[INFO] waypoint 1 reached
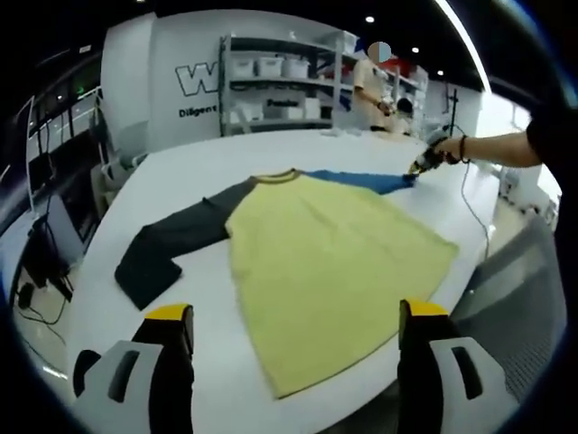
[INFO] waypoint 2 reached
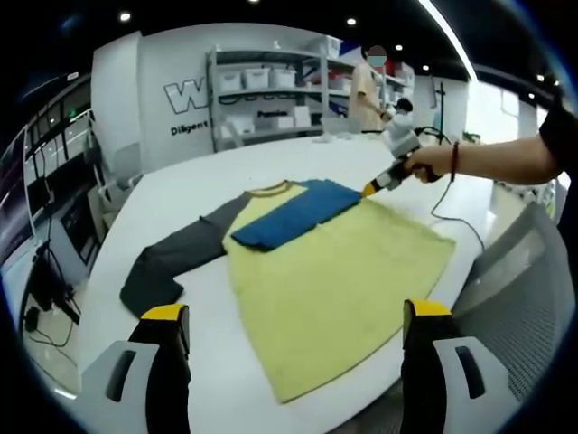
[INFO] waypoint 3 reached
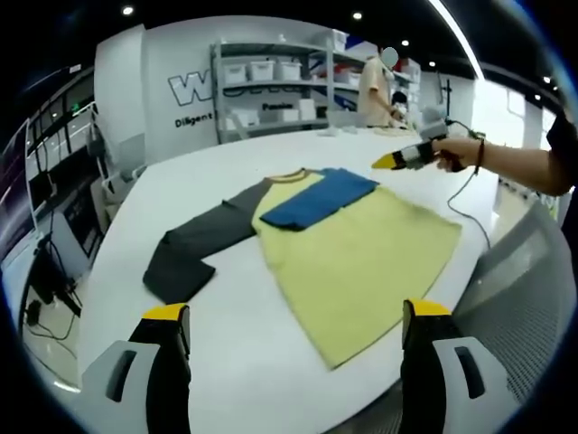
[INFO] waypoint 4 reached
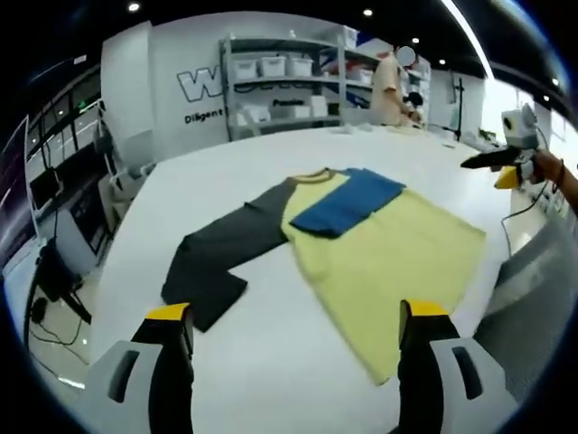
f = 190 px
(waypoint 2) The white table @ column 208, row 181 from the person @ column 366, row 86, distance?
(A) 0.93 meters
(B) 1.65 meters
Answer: (B)
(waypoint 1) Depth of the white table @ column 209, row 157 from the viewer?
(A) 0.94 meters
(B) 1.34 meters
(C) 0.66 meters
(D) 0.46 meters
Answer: (C)
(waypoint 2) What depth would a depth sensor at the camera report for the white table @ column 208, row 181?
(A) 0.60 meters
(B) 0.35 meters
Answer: (A)
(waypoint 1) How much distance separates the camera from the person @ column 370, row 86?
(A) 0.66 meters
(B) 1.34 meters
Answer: (B)
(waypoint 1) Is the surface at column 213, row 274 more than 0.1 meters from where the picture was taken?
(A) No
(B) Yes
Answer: (B)
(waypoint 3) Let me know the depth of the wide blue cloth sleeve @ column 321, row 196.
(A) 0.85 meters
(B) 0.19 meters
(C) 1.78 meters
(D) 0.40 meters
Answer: (D)
